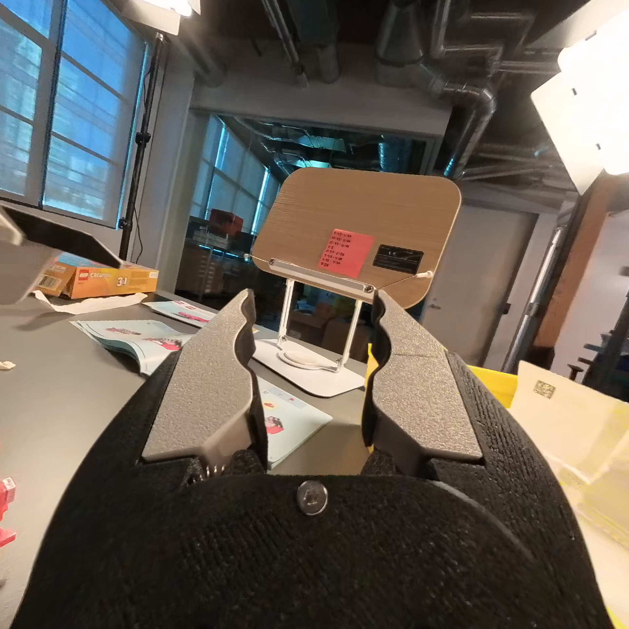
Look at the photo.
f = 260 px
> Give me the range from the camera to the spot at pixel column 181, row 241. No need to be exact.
358 centimeters
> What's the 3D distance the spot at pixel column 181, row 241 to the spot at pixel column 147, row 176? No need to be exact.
82 centimeters
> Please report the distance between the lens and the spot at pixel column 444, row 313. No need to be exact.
378 centimeters
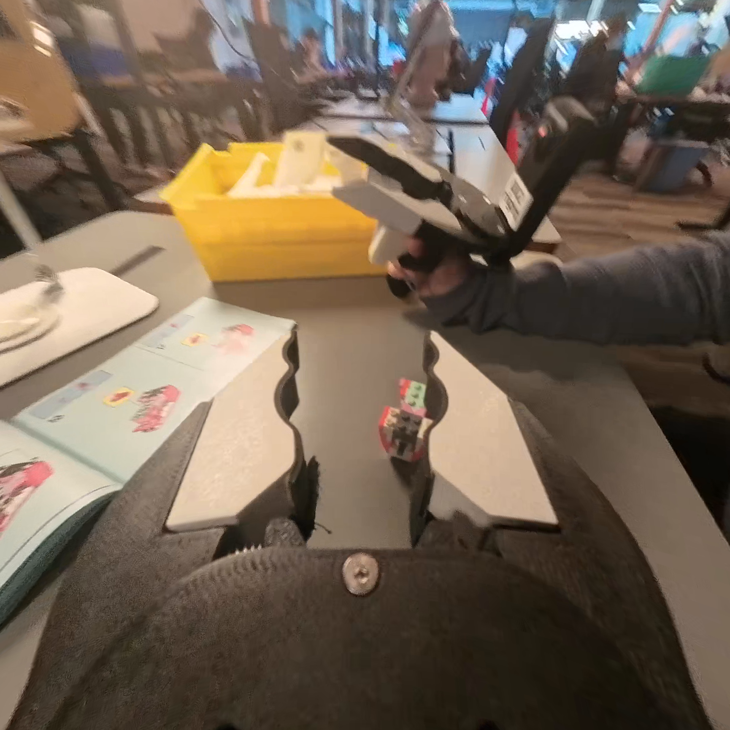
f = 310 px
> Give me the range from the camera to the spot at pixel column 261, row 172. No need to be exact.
46 centimeters
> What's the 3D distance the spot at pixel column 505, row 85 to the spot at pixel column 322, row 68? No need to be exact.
401 centimeters
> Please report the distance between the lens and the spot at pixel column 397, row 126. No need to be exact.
122 centimeters
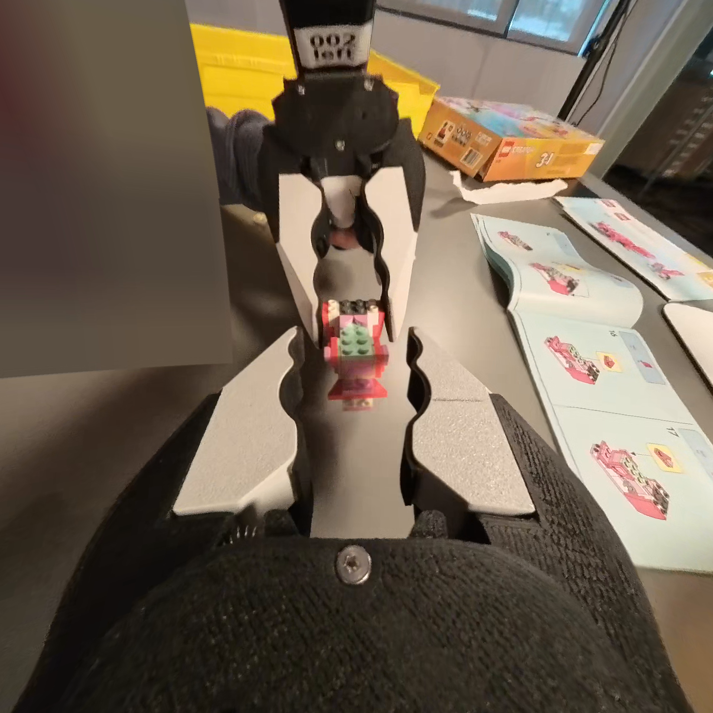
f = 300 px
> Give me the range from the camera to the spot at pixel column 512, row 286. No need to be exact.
28 centimeters
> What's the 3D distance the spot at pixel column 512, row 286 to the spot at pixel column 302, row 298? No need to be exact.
21 centimeters
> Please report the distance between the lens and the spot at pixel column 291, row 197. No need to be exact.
17 centimeters
